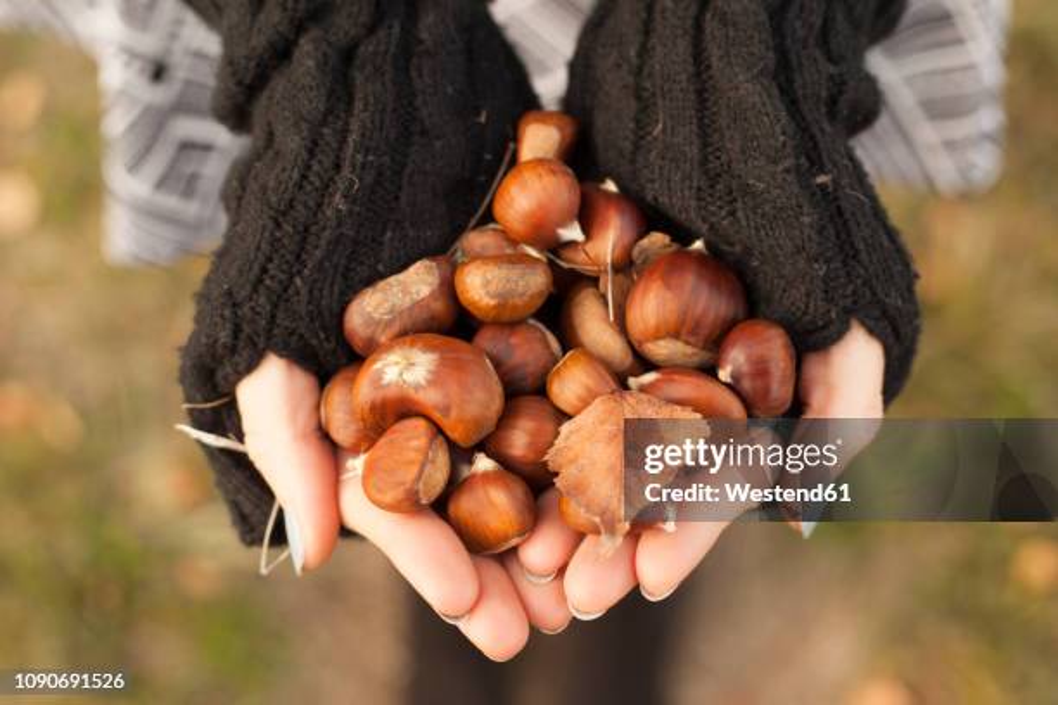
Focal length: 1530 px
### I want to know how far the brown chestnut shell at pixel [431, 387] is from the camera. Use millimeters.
383 mm

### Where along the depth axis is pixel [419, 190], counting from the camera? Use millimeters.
421 mm

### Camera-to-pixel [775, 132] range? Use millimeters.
405 mm

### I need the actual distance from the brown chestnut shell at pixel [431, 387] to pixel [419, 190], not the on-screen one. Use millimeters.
66 mm

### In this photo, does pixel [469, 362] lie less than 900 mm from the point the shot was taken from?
yes

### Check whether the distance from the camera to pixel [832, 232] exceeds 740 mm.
no

